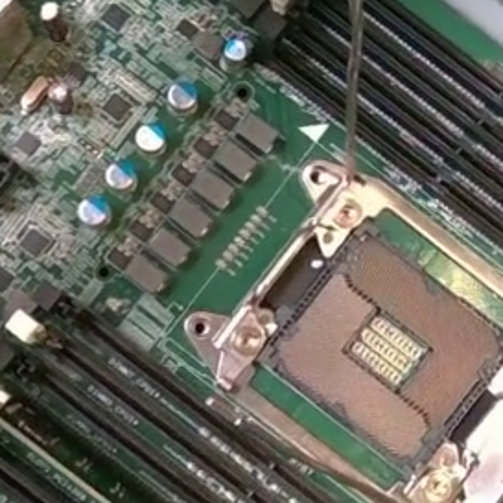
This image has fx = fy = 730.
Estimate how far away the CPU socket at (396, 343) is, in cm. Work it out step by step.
True size: about 7.7 cm
Endpoints: (308, 455), (470, 250)
Size in the image = sqrt((470 - 308)^2 + (455 - 250)^2) = 261 px
Distance = focal length * true size / size in the image = 730 * 7.7 / 261 = 21.5 cm
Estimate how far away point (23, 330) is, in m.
0.195
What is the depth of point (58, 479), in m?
0.215
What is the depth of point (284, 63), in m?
0.207
